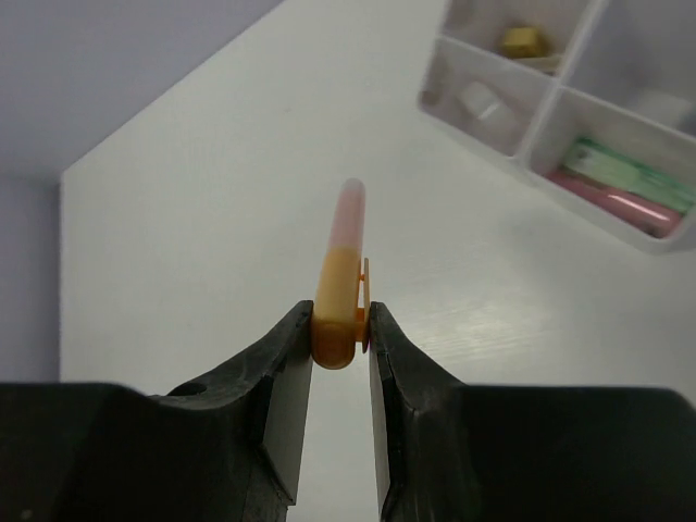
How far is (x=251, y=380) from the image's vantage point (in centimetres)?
8.0

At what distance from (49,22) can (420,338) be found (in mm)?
555

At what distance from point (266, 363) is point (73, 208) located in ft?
2.794

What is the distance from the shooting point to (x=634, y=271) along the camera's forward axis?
28.8cm

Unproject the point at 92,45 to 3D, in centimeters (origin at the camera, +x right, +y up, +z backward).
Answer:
(-33.7, 27.1, -53.7)

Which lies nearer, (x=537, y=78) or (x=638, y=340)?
(x=537, y=78)

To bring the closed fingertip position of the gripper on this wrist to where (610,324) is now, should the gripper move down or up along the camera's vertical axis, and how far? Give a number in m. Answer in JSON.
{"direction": "down", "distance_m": 0.027}

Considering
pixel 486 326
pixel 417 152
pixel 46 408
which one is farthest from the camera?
pixel 417 152

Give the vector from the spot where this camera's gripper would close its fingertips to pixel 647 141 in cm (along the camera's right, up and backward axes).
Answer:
(17.0, 8.5, -8.9)

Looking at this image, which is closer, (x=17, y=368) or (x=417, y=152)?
(x=417, y=152)

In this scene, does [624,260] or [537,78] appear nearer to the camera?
[537,78]

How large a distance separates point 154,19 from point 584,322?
570 millimetres

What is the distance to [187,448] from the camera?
0.050 metres

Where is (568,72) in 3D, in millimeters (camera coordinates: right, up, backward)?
(118, 104, -236)

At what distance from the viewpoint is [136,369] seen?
1.964ft

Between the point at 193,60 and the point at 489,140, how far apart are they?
0.482 meters

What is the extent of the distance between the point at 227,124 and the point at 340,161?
200mm

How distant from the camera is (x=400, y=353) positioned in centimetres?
9.5

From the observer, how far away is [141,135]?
2.186 feet

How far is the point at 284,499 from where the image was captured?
95mm

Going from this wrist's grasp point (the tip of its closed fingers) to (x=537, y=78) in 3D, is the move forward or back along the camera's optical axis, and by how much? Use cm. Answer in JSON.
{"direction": "forward", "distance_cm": 10.2}

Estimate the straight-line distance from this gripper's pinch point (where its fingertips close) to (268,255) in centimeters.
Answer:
34.7

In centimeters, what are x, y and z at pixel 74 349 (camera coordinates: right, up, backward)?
(-47.3, -15.3, -70.5)

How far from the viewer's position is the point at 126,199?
0.669 m

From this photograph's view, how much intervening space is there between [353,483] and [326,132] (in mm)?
348

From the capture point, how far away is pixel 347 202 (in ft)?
0.629

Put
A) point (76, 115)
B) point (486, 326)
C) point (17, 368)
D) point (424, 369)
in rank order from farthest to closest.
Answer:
point (17, 368) → point (76, 115) → point (486, 326) → point (424, 369)
